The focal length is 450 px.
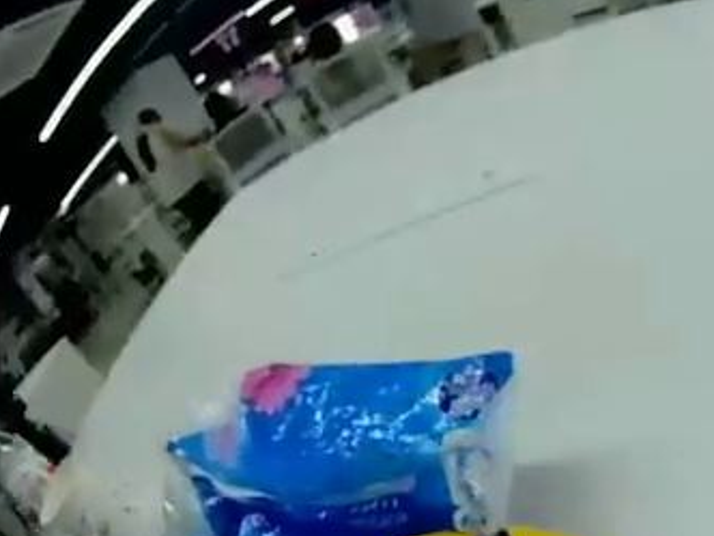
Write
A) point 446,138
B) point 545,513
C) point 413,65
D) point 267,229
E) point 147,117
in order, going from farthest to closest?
point 147,117 > point 413,65 > point 267,229 > point 446,138 > point 545,513

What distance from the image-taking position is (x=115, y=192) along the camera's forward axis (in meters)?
4.248

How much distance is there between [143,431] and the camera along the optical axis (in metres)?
0.455

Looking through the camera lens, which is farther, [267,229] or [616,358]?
[267,229]

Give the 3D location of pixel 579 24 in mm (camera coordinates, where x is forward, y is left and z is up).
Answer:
(2467, -1352, 1683)

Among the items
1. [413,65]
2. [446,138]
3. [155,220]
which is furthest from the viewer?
[155,220]

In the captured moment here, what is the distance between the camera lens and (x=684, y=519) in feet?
0.372

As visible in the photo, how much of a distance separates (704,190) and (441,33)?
2.589m

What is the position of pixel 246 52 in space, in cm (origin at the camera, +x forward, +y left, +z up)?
(314.2, 92.9, 161.6)

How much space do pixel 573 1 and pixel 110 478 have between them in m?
3.258

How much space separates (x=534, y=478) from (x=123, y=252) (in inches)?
182.13

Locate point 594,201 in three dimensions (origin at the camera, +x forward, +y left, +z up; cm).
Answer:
(29.1, -16.7, 5.1)

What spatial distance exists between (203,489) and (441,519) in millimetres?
103

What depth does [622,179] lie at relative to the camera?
293 mm

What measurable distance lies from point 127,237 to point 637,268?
436.8cm

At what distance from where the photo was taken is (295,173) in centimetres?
92.3

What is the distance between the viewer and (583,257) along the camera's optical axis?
255 millimetres

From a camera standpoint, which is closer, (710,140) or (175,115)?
(710,140)

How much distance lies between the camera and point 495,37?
8.518 ft

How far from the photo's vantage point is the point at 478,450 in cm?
10.5

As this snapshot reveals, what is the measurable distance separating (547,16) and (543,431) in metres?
3.073

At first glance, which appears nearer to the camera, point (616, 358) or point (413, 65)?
point (616, 358)

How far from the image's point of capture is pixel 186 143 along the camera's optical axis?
9.982 feet
